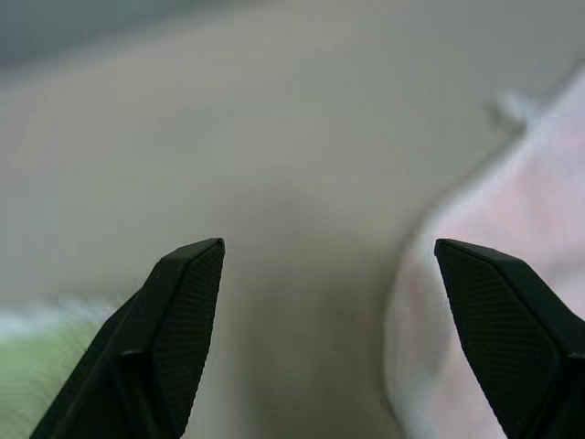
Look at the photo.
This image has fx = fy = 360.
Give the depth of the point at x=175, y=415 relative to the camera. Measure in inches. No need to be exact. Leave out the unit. 3
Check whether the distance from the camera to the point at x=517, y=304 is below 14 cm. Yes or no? yes
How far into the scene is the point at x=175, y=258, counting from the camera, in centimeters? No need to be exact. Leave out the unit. 8
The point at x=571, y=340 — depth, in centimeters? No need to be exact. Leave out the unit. 6
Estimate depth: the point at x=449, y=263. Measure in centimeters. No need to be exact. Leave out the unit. 10
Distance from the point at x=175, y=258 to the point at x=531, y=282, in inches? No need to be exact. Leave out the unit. 3
